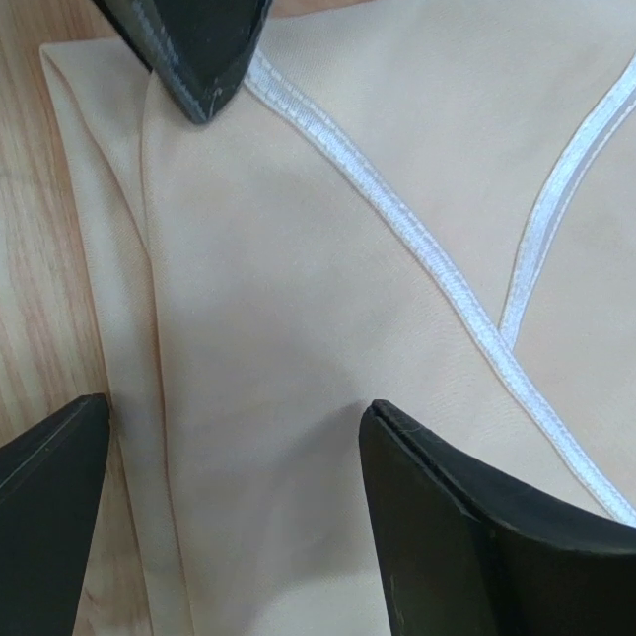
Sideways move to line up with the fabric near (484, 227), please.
It's 8.0 centimeters right.
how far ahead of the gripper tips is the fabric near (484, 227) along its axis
7.3 centimeters.
